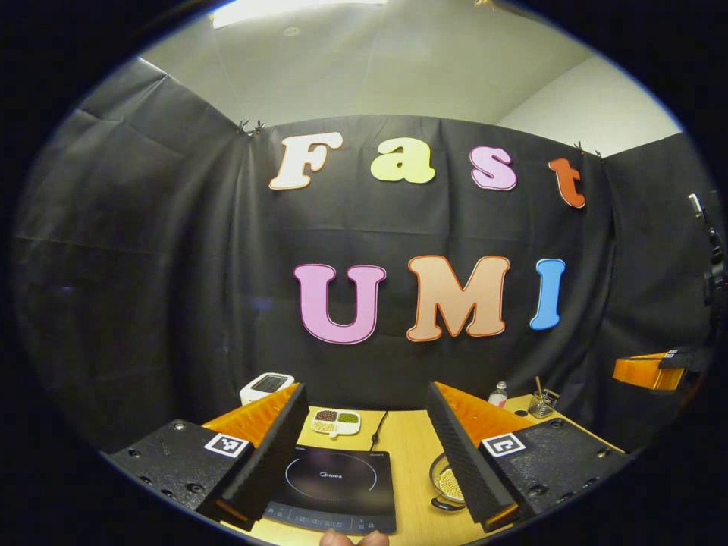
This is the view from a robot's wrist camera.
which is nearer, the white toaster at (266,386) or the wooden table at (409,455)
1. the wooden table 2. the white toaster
1
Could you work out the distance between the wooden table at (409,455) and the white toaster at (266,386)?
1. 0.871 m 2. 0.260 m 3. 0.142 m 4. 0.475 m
4
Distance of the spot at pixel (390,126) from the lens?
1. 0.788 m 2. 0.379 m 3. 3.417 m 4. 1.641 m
1
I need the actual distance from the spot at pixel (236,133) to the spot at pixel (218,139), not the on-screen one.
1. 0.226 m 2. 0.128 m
2
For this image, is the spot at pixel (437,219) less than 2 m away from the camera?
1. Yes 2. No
1
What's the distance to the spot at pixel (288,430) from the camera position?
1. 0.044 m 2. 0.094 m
2
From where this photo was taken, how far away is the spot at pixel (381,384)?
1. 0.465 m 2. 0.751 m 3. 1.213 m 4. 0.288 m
2
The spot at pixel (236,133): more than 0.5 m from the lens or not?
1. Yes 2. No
1
